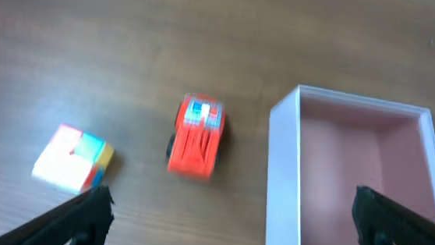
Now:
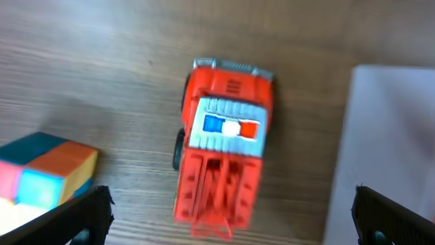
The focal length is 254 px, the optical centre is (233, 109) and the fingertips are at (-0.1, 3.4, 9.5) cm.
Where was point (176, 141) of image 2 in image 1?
[169, 142]
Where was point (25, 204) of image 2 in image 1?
[79, 155]
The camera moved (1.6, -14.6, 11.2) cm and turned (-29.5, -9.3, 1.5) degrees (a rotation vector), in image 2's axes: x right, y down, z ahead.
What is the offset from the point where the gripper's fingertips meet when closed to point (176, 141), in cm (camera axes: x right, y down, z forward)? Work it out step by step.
Same point in image 1: (169, 142)
Lens distortion: small
With the camera's turn undone = (169, 142) rotated by (29.5, 9.3, -1.5) degrees = (209, 8)
Shift in y = 8 - 141 = -133 px
Pixels from centre = 8 - 109 = -101 px
Depth = (focal length × move down - pixels from centre × move ahead) / shift = (254 × (-14.6) - (-101) × 11.2) / (-133) = (-3708.4 - (-1131.2)) / (-133) = -2577.2 / (-133) = 19.4 cm
Right of the camera = (x - centre x) × depth / focal length = (176 - 233) × 19.4 / 254 = -4.4 cm
Down from the camera = (y - centre y) × depth / focal length = (141 - 109) × 19.4 / 254 = 2.4 cm
Offset = (right, down, depth) - fingertips = (-4.4, 2.4, 19.4) - (-0.1, 3.4, 9.5) = (-4.3, -1.0, 9.9) cm
Between the fingers? no
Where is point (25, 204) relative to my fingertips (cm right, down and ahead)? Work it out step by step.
Same point in image 1: (79, 155)
Lens distortion: small
With the camera's turn undone = (79, 155) rotated by (29.5, 9.3, -1.5) degrees = (126, 25)
Shift in y = 25 - 204 = -179 px
Pixels from centre = 25 - 109 = -84 px
Depth = (focal length × move down - pixels from centre × move ahead) / shift = (254 × (-14.6) - (-84) × 11.2) / (-179) = (-3708.4 - (-940.8)) / (-179) = -2767.6 / (-179) = 15.5 cm
Right of the camera ≈ -12.9 cm
Down from the camera ≈ 5.9 cm
Offset = (right, down, depth) - fingertips = (-12.9, 5.9, 15.5) - (-0.1, 3.4, 9.5) = (-12.8, 2.5, 6.0) cm
Between the fingers? no
